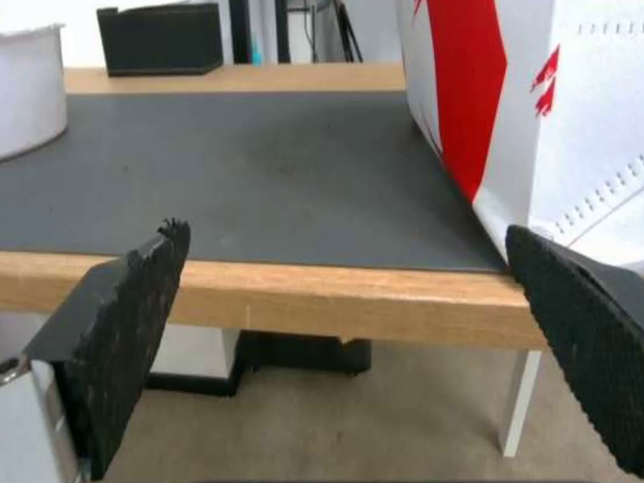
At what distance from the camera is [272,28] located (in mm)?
1454

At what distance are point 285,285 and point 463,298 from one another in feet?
0.361

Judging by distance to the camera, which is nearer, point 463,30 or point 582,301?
point 582,301

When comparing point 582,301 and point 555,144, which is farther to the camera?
point 555,144

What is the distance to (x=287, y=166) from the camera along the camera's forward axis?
0.369 metres

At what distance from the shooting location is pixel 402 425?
3.596 feet

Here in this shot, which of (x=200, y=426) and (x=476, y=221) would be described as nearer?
(x=476, y=221)

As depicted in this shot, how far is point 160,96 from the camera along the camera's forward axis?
596mm

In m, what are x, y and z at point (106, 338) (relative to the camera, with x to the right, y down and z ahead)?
(-0.046, 0.016, 0.081)

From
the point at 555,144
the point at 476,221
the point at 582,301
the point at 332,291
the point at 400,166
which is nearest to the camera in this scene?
the point at 582,301

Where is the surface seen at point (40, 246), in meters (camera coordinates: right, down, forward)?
(-0.209, 0.003, 0.278)

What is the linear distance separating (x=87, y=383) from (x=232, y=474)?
1.056 m

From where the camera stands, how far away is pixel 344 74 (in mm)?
686

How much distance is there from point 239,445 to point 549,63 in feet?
3.509

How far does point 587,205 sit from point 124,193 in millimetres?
346

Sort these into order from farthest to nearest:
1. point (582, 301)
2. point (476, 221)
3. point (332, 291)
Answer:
1. point (476, 221)
2. point (332, 291)
3. point (582, 301)

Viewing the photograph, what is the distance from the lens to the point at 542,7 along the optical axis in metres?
0.186

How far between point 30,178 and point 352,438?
0.925 m

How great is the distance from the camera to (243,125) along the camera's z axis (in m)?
0.469

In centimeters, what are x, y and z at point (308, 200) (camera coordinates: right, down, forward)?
(-1.1, -2.6, 31.7)

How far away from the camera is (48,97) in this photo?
405 mm

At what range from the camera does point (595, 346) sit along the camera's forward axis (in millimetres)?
87

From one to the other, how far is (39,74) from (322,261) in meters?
0.350
